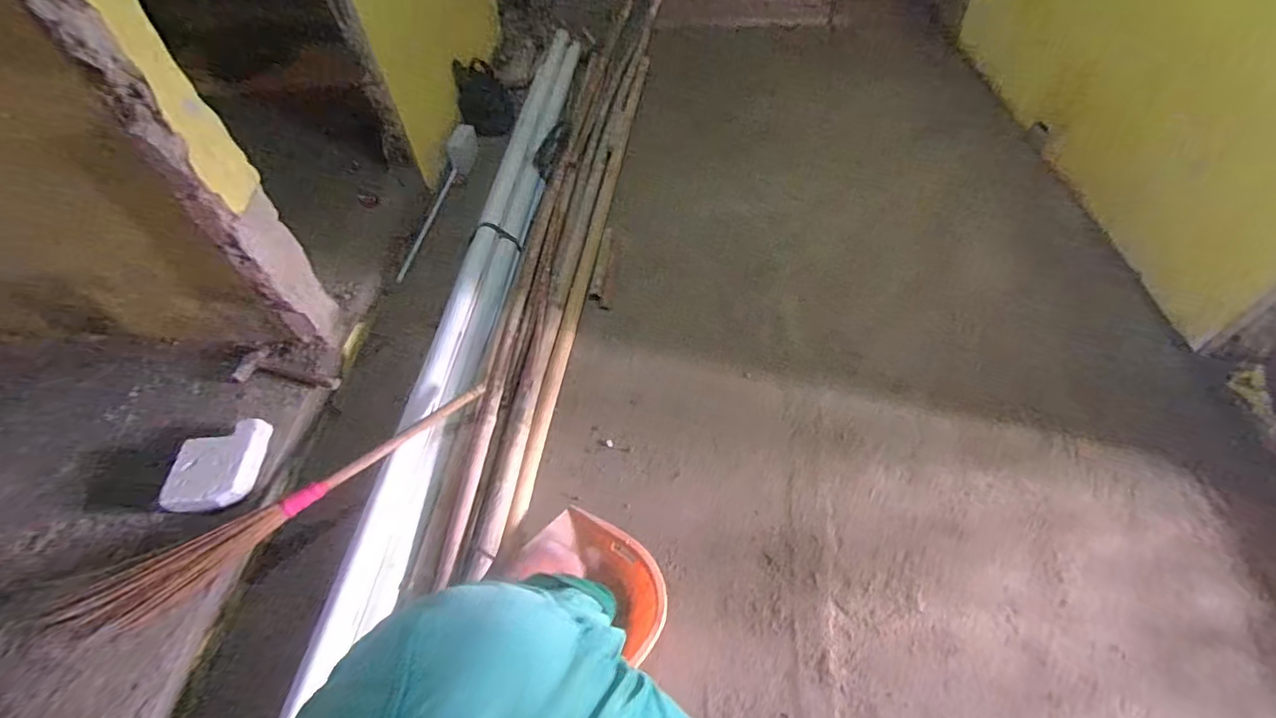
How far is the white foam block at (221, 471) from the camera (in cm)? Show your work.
Edge pixels: (159, 506), (272, 425)
Real size ≈ 38.7 cm
Apparent size = √((272 - 159)² + (506 - 425)²) = 139 px
Focal length ≈ 540 px
Depth = focal length · real size / apparent size = 540 · 38.7 / 139 = 150.3 cm
